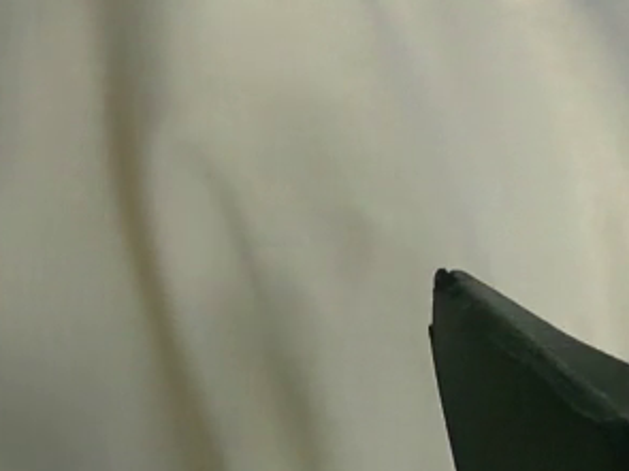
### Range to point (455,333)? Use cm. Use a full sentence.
The depth of point (455,333) is 13.9 centimeters.

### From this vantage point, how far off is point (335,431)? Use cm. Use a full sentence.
Point (335,431) sits 24.0 centimeters from the camera.

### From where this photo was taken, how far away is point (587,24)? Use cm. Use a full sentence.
Relative to the camera, point (587,24) sits at a depth of 29.4 centimeters.

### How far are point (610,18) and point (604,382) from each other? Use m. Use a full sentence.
Point (604,382) lies at a distance from point (610,18) of about 0.257 meters.

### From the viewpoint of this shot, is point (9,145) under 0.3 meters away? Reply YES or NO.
YES.

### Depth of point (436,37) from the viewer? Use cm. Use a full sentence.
The z-distance from the camera to point (436,37) is 25.0 centimeters.

